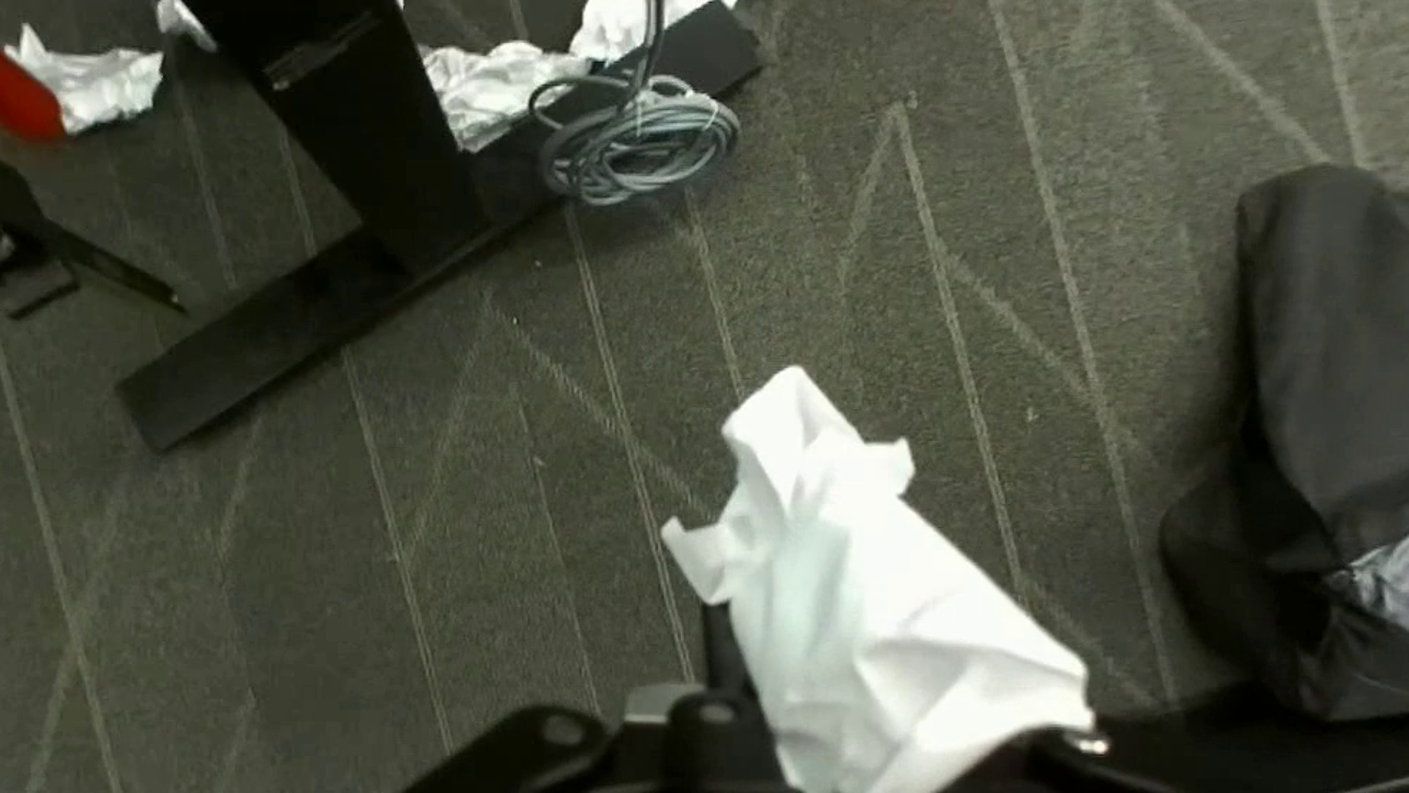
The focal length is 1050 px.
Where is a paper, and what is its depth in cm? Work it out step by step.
Location: (105, 83)
Edge pixels: (69, 131), (85, 54)
Span in the image = sqrt((85 - 69)^2 + (131 - 54)^2) = 79 px
Physical span: about 7.2 cm
Distance = focal length * physical span / span in the image = 1050 * 7.2 / 79 = 95.7 cm
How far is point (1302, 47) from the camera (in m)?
0.921
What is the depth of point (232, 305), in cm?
98.4
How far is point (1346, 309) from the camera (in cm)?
85.1
